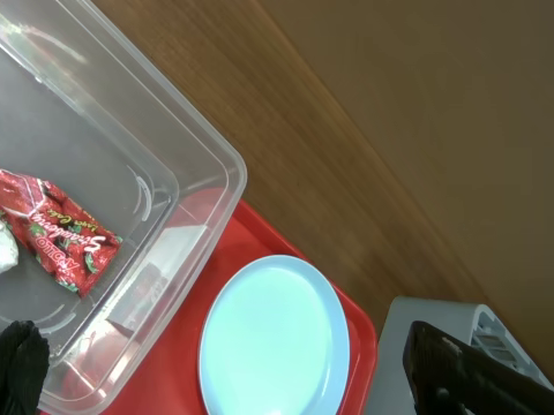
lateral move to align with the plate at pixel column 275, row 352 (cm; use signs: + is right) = 5
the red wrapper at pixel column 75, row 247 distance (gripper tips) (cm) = 21
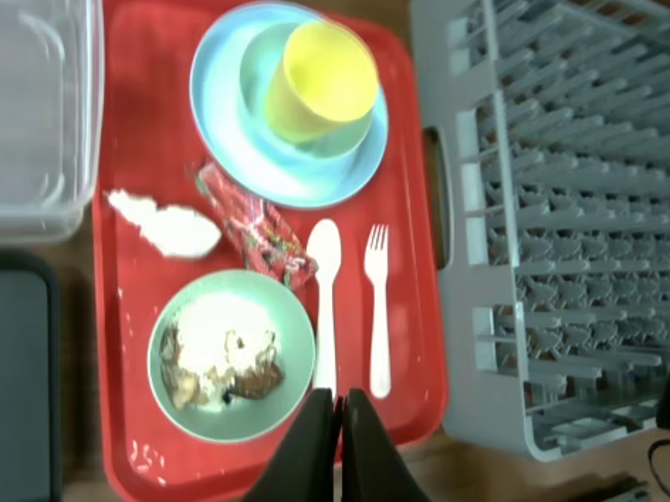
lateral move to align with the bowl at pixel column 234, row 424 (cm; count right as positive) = -8
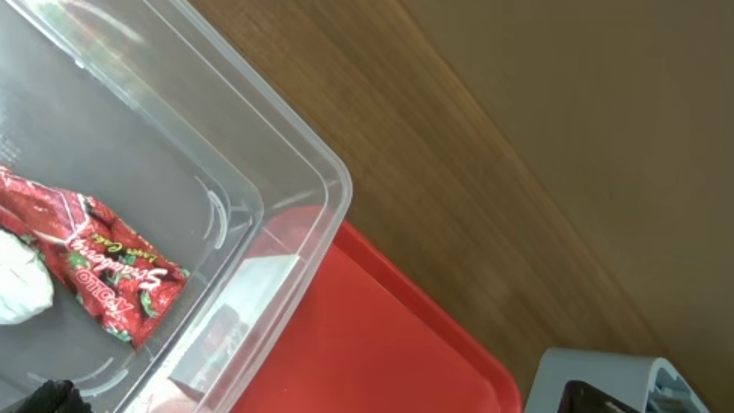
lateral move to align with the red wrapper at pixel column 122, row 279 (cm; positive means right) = -11
